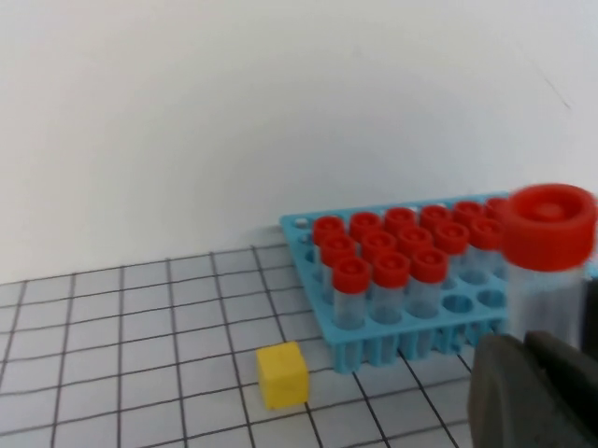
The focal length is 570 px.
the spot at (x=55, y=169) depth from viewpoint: 57.8cm
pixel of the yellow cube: (x=282, y=374)
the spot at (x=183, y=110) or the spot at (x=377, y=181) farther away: the spot at (x=377, y=181)
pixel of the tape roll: no tape roll in this image
